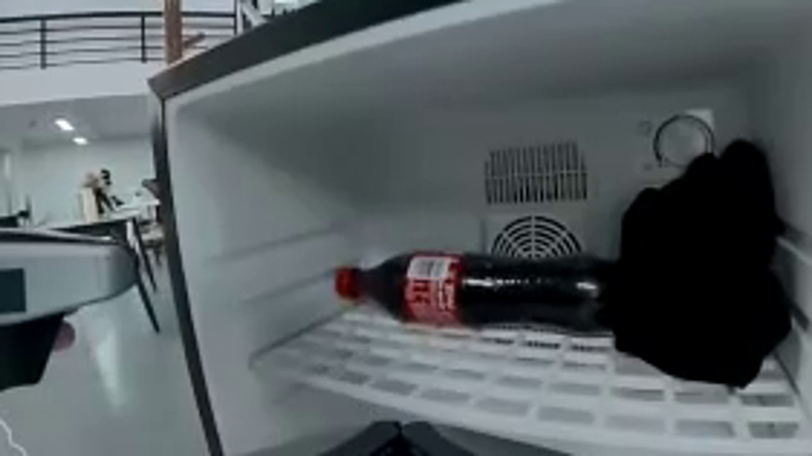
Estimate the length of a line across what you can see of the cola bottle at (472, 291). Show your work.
Actual span ~ 5.5 cm
Edge pixels: (472, 327), (474, 255)
Span in the image = sqrt((474 - 472)**2 + (327 - 255)**2) = 72 px
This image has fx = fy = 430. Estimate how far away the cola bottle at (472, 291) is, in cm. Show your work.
Depth = focal length * actual span / span in the image = 430 * 5.5 / 72 = 32.8 cm
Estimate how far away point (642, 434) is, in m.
0.184
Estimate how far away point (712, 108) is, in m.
0.282
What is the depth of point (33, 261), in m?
0.151
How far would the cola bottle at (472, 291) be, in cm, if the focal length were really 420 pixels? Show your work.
Depth = focal length * actual span / span in the image = 420 * 5.5 / 72 = 32.1 cm
